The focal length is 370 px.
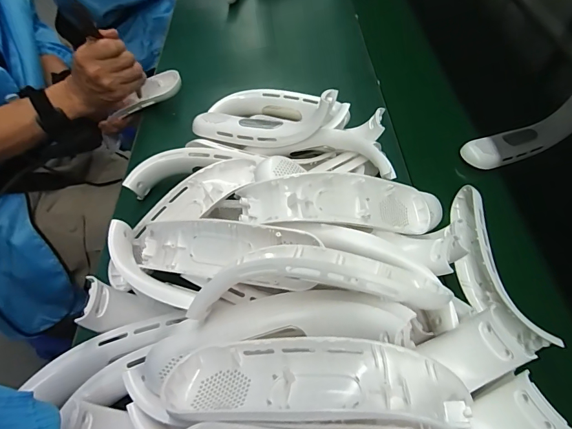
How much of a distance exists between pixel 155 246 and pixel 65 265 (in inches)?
15.63

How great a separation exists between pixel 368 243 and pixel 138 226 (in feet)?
0.804

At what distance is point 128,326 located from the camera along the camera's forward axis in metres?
0.331

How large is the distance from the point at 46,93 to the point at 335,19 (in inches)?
22.33

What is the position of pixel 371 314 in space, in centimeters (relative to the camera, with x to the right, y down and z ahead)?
(6.2, 7.2, 26.2)

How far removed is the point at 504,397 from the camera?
246 mm

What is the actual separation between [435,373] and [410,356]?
0.074 ft

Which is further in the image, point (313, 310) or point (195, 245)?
point (195, 245)

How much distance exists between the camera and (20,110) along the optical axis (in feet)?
1.673

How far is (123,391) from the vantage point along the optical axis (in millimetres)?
317

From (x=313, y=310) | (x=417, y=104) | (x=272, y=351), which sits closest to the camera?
(x=272, y=351)

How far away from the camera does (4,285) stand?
679 millimetres

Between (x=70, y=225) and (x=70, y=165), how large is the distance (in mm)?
120

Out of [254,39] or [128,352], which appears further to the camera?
[254,39]

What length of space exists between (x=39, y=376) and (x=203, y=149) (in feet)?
0.907

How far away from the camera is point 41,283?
2.255 ft

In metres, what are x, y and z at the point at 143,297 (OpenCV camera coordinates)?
(-0.139, 0.082, 0.366)

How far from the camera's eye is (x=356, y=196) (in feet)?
1.195

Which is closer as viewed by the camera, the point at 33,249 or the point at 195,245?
the point at 195,245

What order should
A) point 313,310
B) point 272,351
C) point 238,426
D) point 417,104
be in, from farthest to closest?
point 417,104 → point 313,310 → point 272,351 → point 238,426

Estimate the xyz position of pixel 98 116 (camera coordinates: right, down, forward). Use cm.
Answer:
(-30.7, -16.1, 60.9)

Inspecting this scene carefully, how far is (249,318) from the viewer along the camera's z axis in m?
0.291

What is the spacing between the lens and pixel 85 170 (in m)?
0.707
